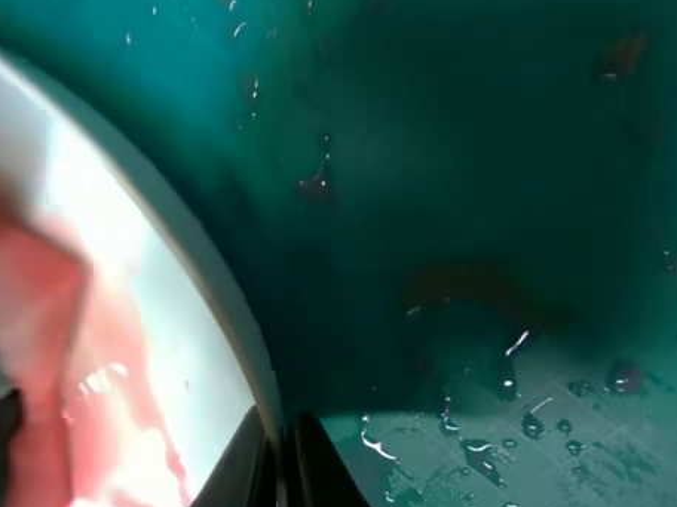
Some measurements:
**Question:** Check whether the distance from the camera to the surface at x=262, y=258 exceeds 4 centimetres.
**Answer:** Yes

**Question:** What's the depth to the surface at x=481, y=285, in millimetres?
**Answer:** 82 millimetres or so.

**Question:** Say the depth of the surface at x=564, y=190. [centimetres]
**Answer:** It's 7.4 centimetres away.

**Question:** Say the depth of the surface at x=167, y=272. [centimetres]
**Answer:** Roughly 9.7 centimetres.

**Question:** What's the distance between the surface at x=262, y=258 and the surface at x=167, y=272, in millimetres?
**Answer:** Roughly 22 millimetres.

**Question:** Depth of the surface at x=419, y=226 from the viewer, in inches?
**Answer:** 3.2 inches, roughly.

